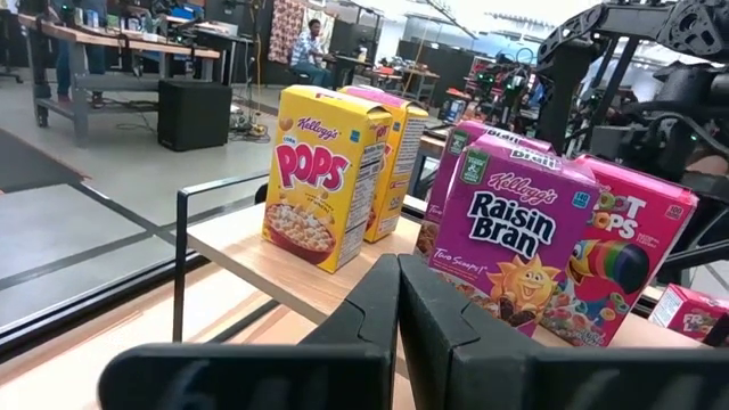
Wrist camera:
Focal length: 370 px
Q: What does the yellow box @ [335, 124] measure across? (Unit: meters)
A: 0.081
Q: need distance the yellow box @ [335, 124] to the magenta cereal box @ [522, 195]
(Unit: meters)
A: 0.129
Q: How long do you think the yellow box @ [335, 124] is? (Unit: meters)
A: 0.130
